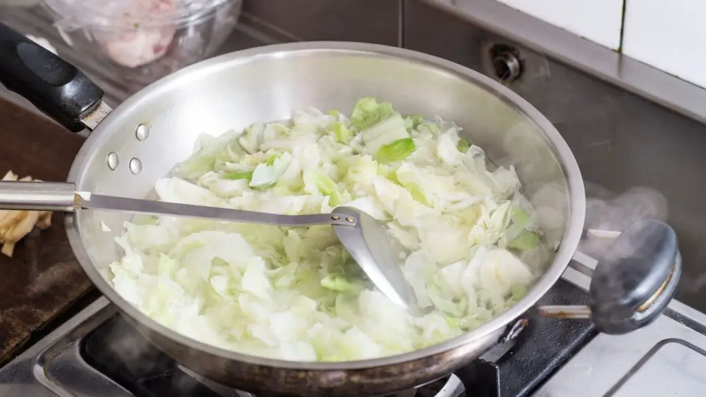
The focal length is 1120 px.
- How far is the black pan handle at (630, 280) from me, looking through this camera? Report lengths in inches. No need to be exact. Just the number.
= 25
